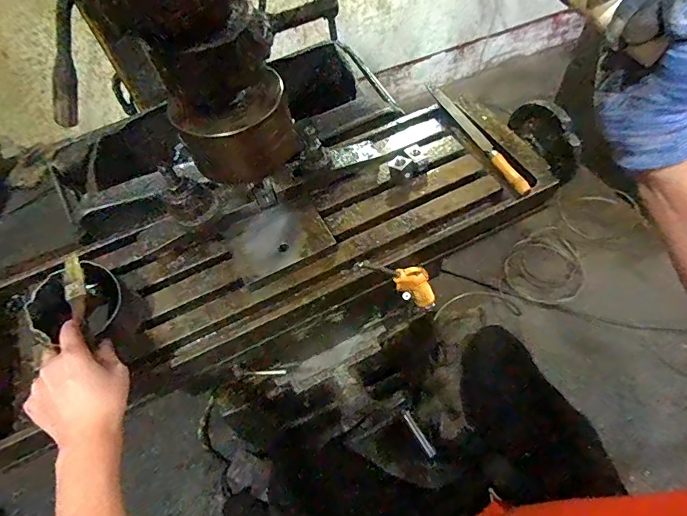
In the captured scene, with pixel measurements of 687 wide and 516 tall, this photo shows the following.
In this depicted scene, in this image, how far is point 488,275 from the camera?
147.9 cm

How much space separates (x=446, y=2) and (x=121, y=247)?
1708 millimetres

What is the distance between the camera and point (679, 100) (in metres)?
0.248

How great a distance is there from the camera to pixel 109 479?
0.340 metres

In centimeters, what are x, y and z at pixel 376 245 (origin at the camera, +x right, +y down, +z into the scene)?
(4.5, -1.7, 55.6)

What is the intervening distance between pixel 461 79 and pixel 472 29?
26.7 centimetres

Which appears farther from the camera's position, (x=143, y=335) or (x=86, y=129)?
(x=86, y=129)

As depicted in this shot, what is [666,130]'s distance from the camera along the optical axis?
0.267 m

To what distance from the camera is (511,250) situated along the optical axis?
58.94 inches

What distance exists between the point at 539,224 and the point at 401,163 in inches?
46.45

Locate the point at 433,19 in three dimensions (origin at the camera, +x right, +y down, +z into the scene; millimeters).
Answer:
(391, -1036, 1768)

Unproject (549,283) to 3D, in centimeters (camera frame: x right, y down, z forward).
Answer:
(73.8, 9.1, 144.9)

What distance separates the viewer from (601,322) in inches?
54.16

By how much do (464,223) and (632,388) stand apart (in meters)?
1.144

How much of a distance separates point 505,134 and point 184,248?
1.715ft

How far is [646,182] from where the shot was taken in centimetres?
30.4

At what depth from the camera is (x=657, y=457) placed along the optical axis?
3.895 feet

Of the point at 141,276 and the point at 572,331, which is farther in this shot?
the point at 572,331

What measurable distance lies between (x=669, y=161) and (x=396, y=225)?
32.7 centimetres

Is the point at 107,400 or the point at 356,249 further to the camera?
the point at 356,249

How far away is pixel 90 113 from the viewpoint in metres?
1.539

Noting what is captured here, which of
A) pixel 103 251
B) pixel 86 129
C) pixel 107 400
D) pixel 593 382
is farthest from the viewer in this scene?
pixel 86 129

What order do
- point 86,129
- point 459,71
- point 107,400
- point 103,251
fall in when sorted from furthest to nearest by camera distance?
1. point 459,71
2. point 86,129
3. point 103,251
4. point 107,400
